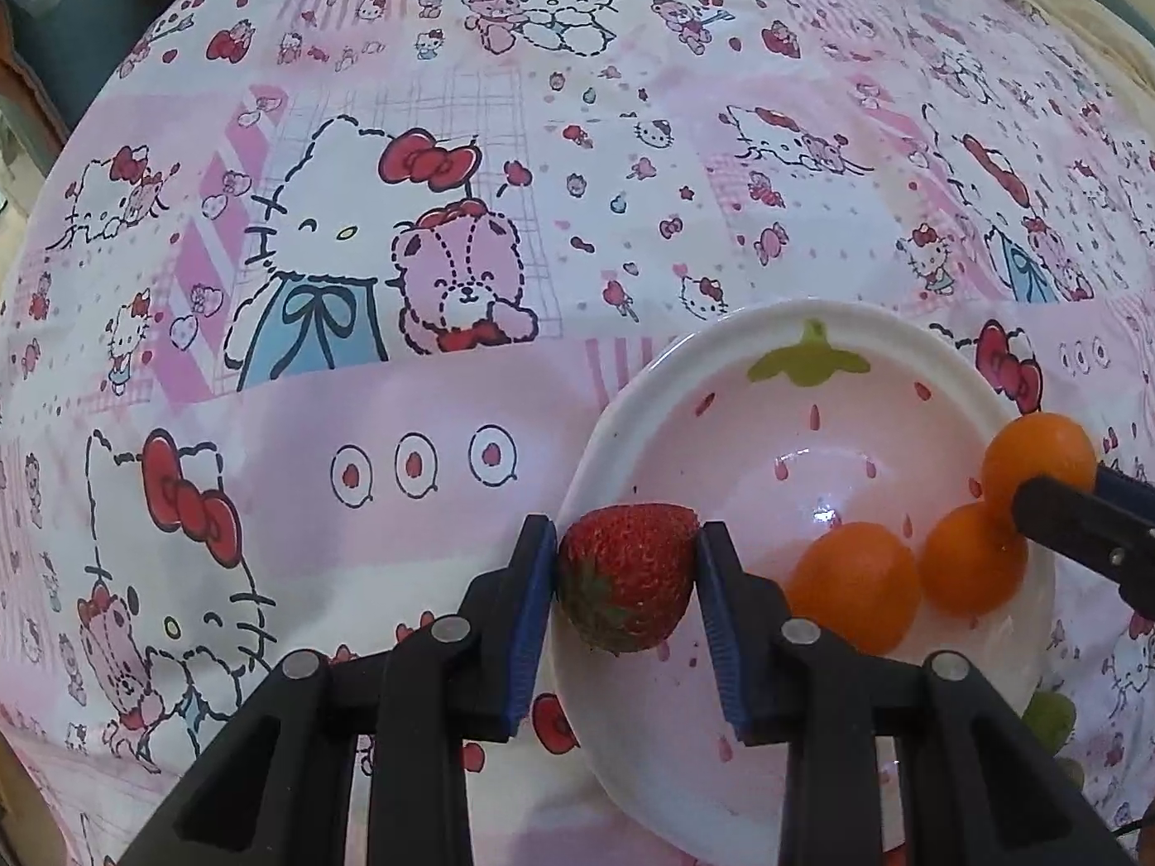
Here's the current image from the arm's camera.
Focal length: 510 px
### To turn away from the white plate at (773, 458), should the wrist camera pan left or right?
left

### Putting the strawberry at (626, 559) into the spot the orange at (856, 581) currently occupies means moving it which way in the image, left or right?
right

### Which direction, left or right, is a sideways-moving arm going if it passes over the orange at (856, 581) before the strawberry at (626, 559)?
left

